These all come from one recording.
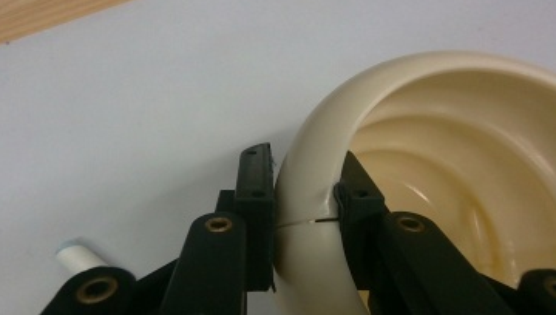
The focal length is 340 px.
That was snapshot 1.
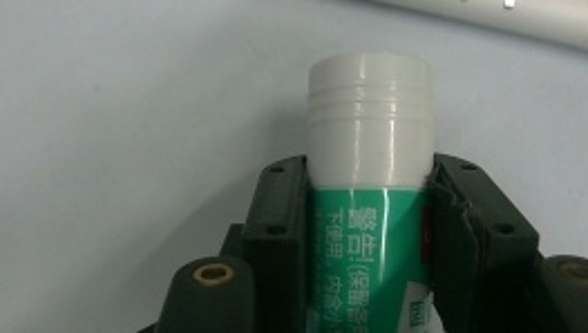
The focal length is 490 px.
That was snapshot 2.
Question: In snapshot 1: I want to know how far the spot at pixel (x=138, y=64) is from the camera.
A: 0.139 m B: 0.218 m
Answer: B

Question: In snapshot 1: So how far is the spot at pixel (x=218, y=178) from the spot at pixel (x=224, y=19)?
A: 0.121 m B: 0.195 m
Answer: A

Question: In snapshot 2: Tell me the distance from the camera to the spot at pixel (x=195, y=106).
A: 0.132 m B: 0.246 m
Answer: A

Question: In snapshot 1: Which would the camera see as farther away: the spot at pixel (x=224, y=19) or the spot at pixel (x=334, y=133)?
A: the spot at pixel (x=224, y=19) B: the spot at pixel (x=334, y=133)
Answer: A

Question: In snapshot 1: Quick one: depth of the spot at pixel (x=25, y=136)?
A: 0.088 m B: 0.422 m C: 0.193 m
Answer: C

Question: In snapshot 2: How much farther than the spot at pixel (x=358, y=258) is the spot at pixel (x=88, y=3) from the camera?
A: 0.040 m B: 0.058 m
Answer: B

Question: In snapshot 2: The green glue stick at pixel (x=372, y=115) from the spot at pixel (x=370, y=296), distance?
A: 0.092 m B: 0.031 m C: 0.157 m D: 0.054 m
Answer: B

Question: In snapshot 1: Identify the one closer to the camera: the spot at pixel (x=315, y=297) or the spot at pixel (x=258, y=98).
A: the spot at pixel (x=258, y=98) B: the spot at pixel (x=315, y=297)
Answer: B

